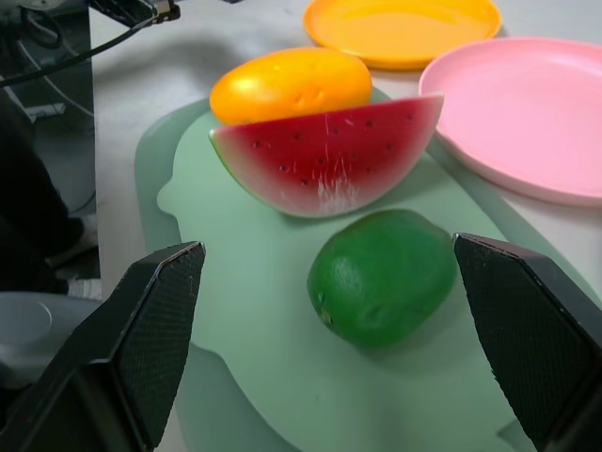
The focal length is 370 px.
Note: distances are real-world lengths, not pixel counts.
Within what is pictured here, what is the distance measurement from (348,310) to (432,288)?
1.39 inches

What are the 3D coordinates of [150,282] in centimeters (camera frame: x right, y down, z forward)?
(-2.7, 1.1, 7.0)

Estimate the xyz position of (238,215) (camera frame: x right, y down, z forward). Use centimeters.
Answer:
(-3.5, -0.6, 23.0)

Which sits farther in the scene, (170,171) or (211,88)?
(211,88)

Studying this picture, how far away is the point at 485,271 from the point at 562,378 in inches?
1.11

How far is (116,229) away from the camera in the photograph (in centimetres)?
23.3

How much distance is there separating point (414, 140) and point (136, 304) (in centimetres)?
19.2

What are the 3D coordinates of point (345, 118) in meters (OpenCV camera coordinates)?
(0.026, -0.056, 0.196)

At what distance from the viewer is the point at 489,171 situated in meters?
0.229

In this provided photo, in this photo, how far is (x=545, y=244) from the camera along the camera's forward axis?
20.0cm

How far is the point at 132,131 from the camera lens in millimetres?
302

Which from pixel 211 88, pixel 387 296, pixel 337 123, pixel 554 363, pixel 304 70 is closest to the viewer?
pixel 554 363

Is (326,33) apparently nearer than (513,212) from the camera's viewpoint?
No

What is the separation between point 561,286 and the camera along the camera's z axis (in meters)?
0.067

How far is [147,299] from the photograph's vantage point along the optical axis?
0.066m

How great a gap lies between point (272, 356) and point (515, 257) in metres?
0.124

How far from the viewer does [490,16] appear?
0.367 m

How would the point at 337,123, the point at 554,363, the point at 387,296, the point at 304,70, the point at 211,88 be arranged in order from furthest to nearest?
the point at 211,88
the point at 304,70
the point at 337,123
the point at 387,296
the point at 554,363

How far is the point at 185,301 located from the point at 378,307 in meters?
0.086

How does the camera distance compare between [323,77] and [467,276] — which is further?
[323,77]

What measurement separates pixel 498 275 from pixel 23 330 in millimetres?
443

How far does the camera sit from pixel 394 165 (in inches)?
8.71

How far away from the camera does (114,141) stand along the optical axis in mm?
297
